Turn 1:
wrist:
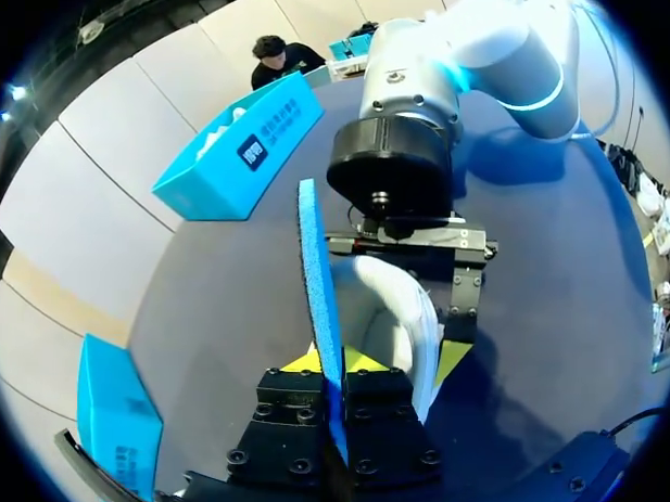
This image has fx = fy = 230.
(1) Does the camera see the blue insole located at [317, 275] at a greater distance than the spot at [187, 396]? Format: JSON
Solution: {"estimate": false}
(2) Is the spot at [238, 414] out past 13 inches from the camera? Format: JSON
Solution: {"estimate": false}
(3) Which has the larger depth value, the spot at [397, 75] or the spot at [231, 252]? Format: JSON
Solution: {"estimate": "spot at [231, 252]"}
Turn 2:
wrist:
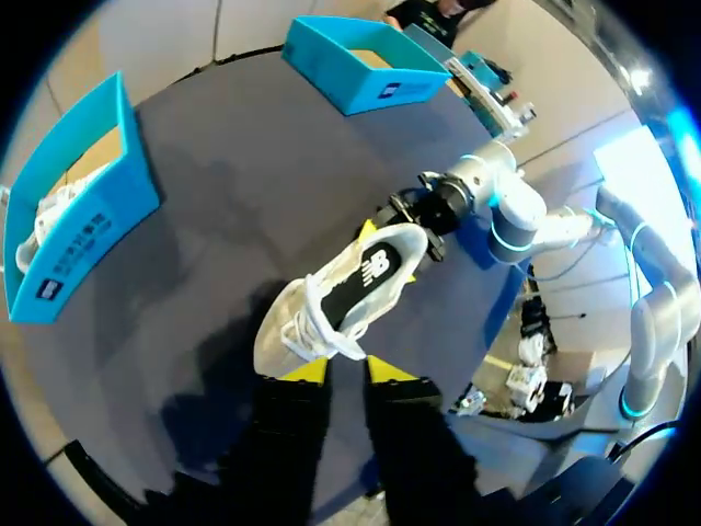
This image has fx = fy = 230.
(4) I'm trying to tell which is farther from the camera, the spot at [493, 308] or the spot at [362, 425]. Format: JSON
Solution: {"estimate": "spot at [493, 308]"}
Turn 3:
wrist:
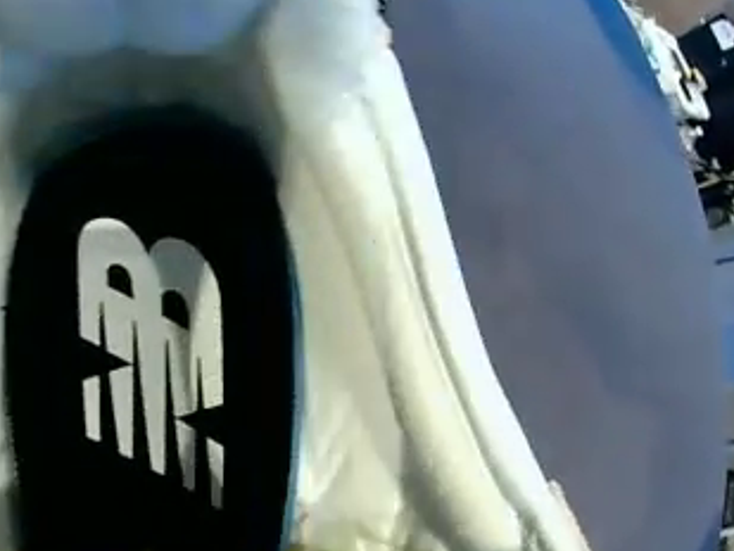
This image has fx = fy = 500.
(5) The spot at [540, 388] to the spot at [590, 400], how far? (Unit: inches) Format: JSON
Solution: {"estimate_in": 1.3}
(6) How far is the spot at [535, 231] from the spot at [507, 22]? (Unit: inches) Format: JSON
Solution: {"estimate_in": 4.7}
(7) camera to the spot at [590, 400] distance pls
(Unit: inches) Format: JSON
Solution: {"estimate_in": 7.8}
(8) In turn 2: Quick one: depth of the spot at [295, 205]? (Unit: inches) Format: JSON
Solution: {"estimate_in": 14.1}
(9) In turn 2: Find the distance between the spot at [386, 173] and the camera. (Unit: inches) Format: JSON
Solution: {"estimate_in": 17.4}
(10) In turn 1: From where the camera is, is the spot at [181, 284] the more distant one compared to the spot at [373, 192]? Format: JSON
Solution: {"estimate": true}
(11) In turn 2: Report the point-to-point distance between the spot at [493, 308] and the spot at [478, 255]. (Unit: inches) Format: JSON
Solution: {"estimate_in": 5.5}
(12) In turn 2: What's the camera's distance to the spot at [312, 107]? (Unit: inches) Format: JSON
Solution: {"estimate_in": 16.1}
